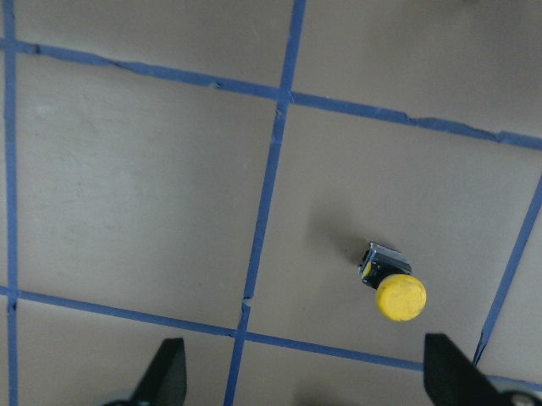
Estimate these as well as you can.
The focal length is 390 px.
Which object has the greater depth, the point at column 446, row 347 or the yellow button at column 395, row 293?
I'd go with the yellow button at column 395, row 293.
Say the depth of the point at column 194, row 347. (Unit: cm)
Roughly 42.2 cm.
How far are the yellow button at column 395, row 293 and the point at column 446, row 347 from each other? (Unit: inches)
They're about 7.8 in apart.
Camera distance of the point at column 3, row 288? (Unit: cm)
It's about 40.8 cm away.
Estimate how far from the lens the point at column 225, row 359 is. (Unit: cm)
The depth is 42.5 cm.
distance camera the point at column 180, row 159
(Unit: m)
It's about 0.365 m away.
